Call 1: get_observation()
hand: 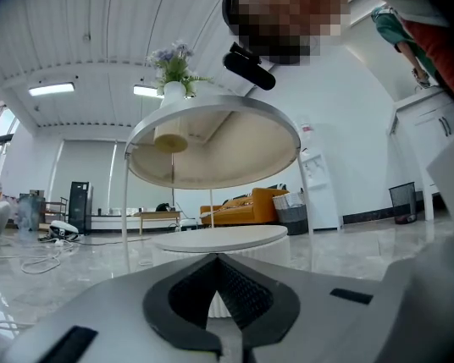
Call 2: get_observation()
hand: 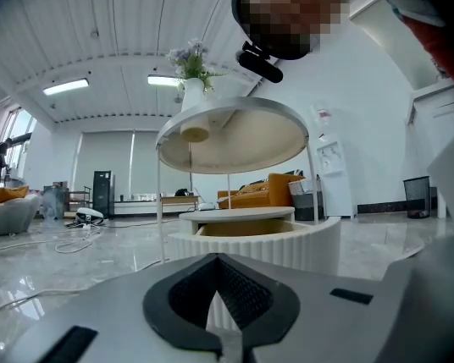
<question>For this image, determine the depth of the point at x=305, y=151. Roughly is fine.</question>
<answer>Roughly 1.66 meters.</answer>
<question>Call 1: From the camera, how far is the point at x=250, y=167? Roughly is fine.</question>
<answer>Roughly 0.50 meters.</answer>
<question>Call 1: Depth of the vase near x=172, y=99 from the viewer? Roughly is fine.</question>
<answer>Roughly 0.31 meters.</answer>
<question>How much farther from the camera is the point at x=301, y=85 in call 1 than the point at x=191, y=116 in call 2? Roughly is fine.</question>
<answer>1.28 meters.</answer>
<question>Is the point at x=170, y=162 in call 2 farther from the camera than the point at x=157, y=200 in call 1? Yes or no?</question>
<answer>No.</answer>
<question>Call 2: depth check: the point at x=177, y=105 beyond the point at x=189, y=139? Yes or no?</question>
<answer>Yes.</answer>
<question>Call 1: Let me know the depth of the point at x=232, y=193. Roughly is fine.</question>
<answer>Roughly 2.78 meters.</answer>
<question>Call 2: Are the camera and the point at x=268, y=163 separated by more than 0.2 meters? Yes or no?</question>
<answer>Yes.</answer>
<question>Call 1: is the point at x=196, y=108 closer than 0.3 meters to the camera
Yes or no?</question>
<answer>Yes.</answer>
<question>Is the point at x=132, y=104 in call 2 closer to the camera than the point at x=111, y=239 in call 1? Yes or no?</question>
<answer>No.</answer>
